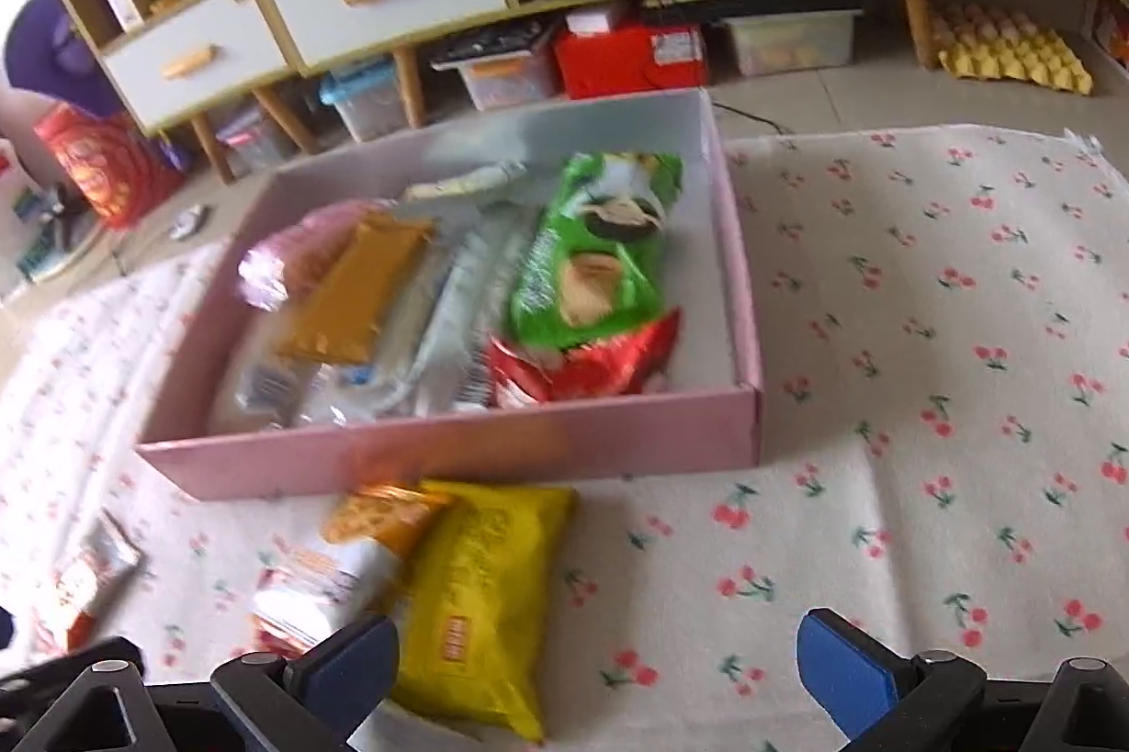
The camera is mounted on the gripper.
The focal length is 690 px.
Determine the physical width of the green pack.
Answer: About 5.0 cm
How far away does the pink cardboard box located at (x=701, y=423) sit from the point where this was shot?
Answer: About 21.6 cm
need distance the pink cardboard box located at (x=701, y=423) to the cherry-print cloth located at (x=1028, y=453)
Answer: About 12.5 cm
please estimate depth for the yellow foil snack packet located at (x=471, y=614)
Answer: About 19.8 cm
